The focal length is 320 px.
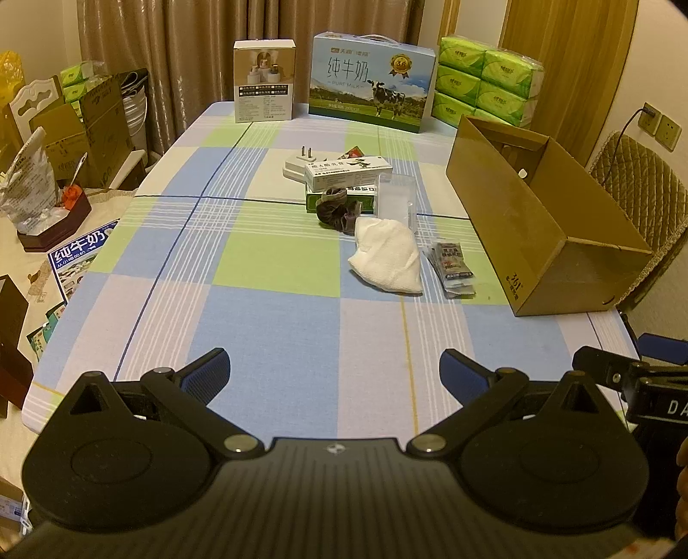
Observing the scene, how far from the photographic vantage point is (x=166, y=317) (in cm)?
30.9

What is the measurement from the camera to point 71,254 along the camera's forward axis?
552 mm

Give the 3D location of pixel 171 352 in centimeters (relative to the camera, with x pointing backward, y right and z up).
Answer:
(-28.3, -16.2, -7.7)

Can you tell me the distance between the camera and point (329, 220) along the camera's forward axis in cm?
42.6

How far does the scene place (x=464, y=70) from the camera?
0.64 m

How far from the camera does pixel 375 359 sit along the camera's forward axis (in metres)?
0.30

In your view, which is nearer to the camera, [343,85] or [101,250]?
[101,250]

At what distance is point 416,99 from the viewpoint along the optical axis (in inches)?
24.85

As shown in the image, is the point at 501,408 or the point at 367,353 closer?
the point at 501,408

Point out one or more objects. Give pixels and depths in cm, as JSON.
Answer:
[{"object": "checked desk", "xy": [275, 326], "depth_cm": 32.0}, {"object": "white cloth", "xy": [387, 255], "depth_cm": 35.9}]

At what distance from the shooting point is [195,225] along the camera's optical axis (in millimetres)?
415

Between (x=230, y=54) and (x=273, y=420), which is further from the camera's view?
(x=230, y=54)

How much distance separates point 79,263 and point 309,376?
1.982 ft

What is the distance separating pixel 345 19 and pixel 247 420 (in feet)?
5.14

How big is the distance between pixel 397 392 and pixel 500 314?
6.81 inches

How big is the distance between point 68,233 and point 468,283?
106.4cm

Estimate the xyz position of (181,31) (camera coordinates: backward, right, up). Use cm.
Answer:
(-108.2, -74.5, 117.3)

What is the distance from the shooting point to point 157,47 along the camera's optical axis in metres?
1.09
